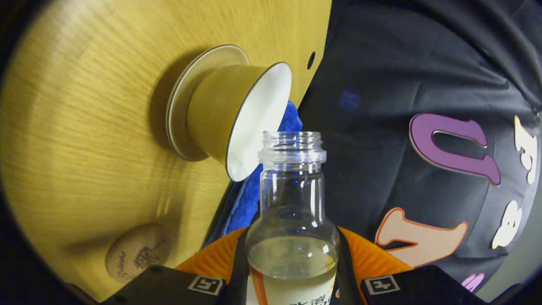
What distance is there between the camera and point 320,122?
0.575 meters

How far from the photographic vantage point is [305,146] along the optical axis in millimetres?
98

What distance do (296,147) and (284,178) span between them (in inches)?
0.76

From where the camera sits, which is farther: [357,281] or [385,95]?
[385,95]

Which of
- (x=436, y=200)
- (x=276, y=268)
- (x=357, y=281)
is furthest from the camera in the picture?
(x=436, y=200)

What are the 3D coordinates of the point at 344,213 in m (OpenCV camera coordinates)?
(0.204, 0.201, 0.479)

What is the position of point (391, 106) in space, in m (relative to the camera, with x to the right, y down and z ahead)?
(0.374, -0.167, 0.483)

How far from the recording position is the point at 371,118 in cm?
51.6

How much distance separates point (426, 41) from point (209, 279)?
826 mm

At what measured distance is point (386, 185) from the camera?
46.2 cm

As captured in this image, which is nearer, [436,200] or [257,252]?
[257,252]

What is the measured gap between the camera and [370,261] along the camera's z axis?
76 mm

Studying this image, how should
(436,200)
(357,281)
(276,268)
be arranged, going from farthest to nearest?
1. (436,200)
2. (276,268)
3. (357,281)

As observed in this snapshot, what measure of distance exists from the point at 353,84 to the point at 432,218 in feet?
1.858

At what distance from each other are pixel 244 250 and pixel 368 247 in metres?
0.078

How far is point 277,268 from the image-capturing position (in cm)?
8.6

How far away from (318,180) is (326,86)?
0.539 metres

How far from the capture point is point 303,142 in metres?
0.097

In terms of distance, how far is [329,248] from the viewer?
0.091 meters

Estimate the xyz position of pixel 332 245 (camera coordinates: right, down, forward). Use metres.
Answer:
(0.034, 0.062, 0.093)

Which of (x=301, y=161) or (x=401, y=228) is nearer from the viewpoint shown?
(x=301, y=161)

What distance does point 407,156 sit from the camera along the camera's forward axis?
0.447 meters
